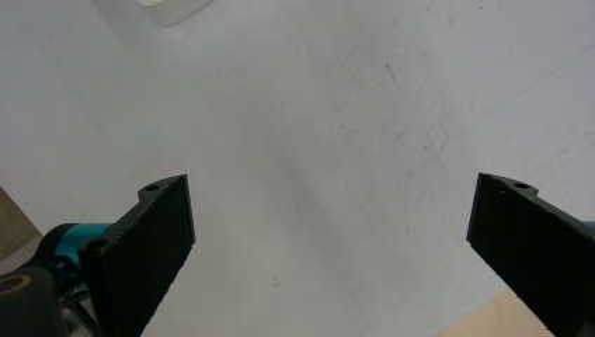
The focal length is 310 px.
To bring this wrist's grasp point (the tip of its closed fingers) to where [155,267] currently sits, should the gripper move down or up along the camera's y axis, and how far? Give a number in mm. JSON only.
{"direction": "down", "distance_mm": 19}

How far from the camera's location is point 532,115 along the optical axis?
203 millimetres

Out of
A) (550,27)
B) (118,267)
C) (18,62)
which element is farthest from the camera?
(550,27)

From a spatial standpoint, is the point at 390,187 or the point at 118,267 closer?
the point at 118,267

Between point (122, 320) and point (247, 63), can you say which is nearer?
point (122, 320)

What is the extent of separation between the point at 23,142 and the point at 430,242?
26.1 cm

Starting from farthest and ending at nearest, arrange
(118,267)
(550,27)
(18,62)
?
1. (550,27)
2. (18,62)
3. (118,267)

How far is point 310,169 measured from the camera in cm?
19.4

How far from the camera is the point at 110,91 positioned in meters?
0.177

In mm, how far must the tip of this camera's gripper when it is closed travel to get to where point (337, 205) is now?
90

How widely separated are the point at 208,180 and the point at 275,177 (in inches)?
1.64

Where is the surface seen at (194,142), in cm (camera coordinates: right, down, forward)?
(-6.2, -1.5, 18.5)

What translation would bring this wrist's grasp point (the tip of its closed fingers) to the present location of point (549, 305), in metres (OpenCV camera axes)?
(0.049, 0.025, -0.043)

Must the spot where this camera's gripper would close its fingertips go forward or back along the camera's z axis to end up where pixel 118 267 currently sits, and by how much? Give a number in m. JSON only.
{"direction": "back", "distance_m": 0.050}

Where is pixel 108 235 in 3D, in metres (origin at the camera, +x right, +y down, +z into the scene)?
(-0.040, 0.014, 0.065)

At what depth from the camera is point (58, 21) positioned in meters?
0.171

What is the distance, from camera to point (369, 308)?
8.26 inches

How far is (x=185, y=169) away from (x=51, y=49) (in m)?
0.100

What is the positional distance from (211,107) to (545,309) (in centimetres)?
17.2

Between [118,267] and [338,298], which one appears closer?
[118,267]

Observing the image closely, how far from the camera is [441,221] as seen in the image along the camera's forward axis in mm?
207

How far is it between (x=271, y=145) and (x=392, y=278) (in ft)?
0.402

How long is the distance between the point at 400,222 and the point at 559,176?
0.118 metres

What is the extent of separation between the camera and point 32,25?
0.170 meters

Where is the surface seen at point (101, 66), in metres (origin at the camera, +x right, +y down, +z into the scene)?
(-0.113, -0.059, 0.175)

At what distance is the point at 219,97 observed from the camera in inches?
7.22

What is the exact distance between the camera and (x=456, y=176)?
204 millimetres
